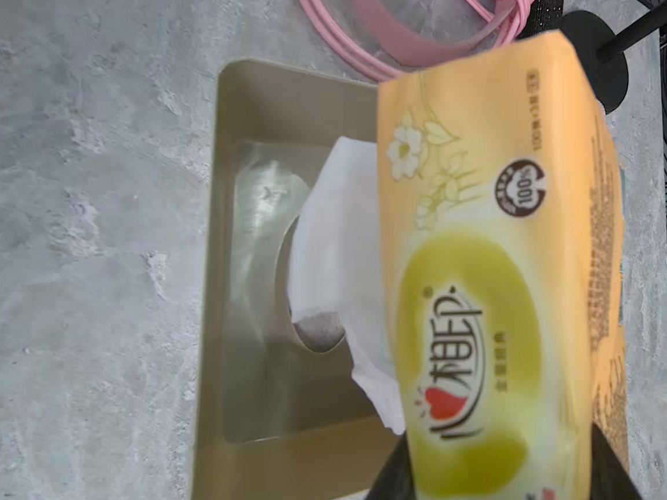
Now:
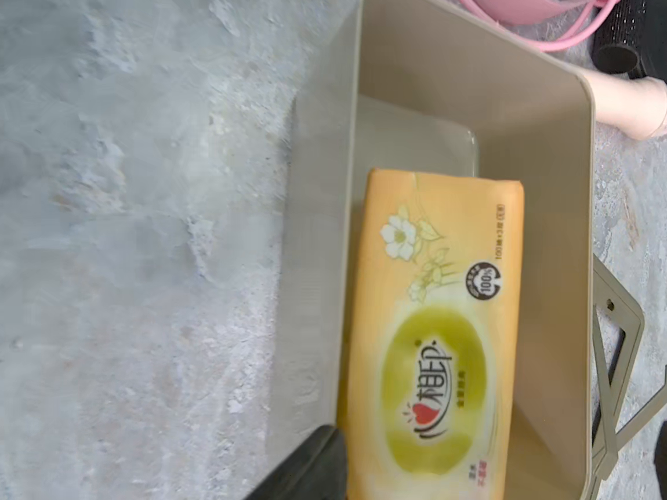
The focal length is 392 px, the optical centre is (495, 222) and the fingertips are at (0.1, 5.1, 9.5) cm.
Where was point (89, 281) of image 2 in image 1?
[75, 304]
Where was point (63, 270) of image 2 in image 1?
[57, 297]
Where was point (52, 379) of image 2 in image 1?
[50, 375]
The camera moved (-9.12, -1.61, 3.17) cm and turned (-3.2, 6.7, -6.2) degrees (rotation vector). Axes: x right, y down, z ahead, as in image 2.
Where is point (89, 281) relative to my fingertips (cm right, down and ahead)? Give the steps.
Match in image 1: (75, 304)
Lens distortion: small
Without the rotation = (75, 304) rotated by (3.2, -6.7, 6.2) degrees = (-41, 237)
Disparity in x = -41 - 89 = -130 px
Pixels from centre = -41 - 495 = -536 px
Depth = (focal length * move right - pixels from centre * move ahead) / disparity = (392 * (-9.12) - (-536) * 3.17) / (-130) = (-3575.04 - (-1699.12)) / (-130) = -1875.92 / (-130) = 14.4 cm
Right of the camera = (x - centre x) * depth / focal length = (89 - 495) * 14.4 / 392 = -14.9 cm
Down from the camera = (y - centre y) * depth / focal length = (281 - 222) * 14.4 / 392 = 2.2 cm
From the fingertips = (right, down, depth) - fingertips = (-14.9, 2.2, 14.4) - (0.1, 5.1, 9.5) = (-15.0, -2.9, 4.9) cm
If I closed now, would that point be between the fingertips? no
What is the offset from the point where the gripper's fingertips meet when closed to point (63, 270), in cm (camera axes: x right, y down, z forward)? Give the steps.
Match in image 1: (57, 297)
Lens distortion: small
Without the rotation = (57, 297) rotated by (3.2, -6.7, 6.2) degrees = (-64, 227)
Disparity in x = -64 - 63 = -127 px
Pixels from centre = -64 - 495 = -559 px
Depth = (focal length * move right - pixels from centre * move ahead) / disparity = (392 * (-9.12) - (-559) * 3.17) / (-127) = (-3575.04 - (-1772.03)) / (-127) = -1803.01 / (-127) = 14.2 cm
Right of the camera: about -15.8 cm
Down from the camera: about 1.6 cm
From the fingertips = (right, down, depth) - fingertips = (-15.8, 1.6, 14.2) - (0.1, 5.1, 9.5) = (-15.9, -3.5, 4.7) cm
If I closed now, would that point be between the fingertips? no
